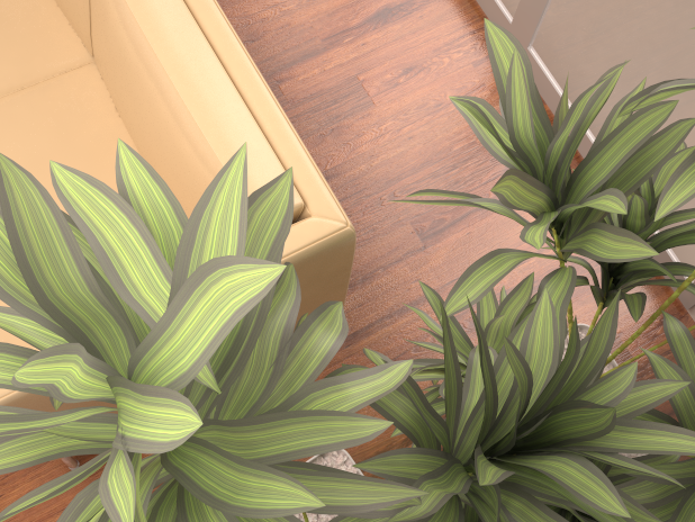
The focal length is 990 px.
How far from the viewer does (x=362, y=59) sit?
3286mm

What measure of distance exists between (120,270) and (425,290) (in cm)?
125

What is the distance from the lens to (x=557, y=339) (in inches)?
61.3

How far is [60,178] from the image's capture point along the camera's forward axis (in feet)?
3.70

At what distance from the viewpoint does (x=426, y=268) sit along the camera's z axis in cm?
304

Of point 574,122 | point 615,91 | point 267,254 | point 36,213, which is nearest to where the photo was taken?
point 36,213

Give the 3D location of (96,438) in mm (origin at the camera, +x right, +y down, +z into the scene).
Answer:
(-312, 221, 1246)

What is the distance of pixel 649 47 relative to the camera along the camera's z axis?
263cm

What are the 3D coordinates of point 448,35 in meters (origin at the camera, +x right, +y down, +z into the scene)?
(0.34, -0.75, 3.34)

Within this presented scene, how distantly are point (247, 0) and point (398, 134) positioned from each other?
0.68m

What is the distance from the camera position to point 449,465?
5.28 ft

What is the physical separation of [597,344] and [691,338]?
49cm

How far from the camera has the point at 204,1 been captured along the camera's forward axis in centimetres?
238

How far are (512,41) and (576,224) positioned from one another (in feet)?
1.24

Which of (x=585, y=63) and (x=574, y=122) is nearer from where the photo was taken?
(x=574, y=122)

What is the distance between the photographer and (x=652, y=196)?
194cm

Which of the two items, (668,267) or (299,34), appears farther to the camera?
(299,34)

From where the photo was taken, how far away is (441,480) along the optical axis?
157 centimetres

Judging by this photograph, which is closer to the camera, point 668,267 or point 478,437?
point 478,437

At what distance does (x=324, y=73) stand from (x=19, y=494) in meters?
1.58

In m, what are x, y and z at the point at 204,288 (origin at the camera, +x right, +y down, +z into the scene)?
(-0.12, 0.02, 0.85)

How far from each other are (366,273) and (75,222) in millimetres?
1954

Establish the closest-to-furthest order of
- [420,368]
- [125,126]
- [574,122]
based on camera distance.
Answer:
[574,122] → [420,368] → [125,126]
